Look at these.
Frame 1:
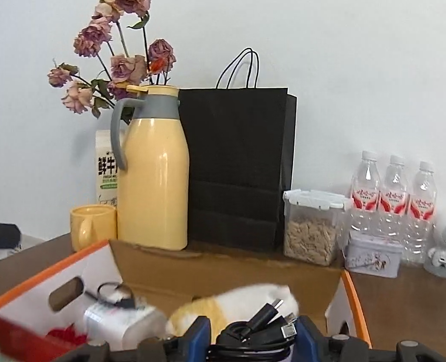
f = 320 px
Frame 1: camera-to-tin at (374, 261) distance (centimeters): 51.6
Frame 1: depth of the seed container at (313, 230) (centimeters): 55.8
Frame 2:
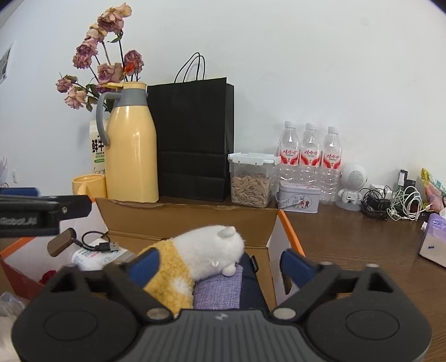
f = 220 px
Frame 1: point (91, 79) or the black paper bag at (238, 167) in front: black paper bag at (238, 167)
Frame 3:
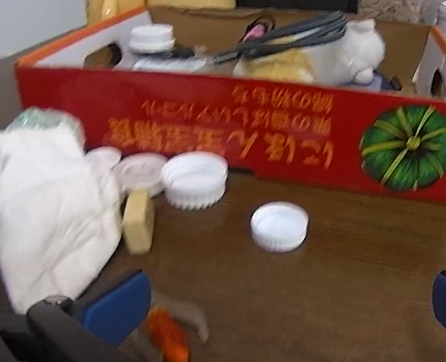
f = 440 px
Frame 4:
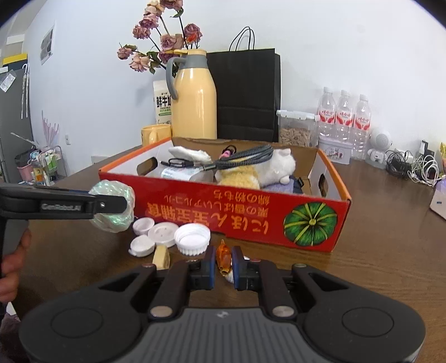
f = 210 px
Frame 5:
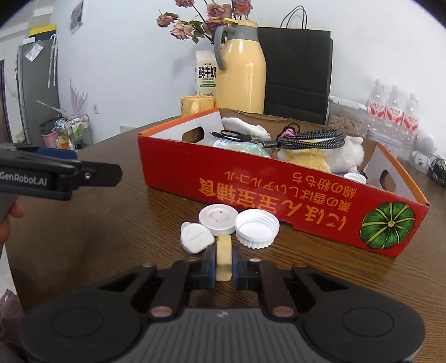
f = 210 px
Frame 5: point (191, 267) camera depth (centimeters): 9.3
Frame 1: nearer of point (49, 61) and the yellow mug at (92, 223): yellow mug at (92, 223)
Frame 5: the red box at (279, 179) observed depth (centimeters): 17.7
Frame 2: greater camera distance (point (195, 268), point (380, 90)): point (380, 90)
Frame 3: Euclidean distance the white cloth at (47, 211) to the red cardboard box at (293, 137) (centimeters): 14.9
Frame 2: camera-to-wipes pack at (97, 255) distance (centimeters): 21.4
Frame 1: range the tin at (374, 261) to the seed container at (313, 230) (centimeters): 12.9
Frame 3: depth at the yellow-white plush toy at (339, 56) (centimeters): 31.3
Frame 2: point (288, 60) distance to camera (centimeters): 55.5
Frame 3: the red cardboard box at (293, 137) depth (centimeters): 25.9
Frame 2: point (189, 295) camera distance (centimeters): 16.9
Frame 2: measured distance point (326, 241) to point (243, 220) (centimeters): 17.8
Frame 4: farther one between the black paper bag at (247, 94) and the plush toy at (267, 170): black paper bag
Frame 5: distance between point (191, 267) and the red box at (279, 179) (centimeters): 11.7
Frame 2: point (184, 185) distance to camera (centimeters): 58.5
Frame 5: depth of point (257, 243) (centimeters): 17.8
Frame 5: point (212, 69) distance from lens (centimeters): 57.4
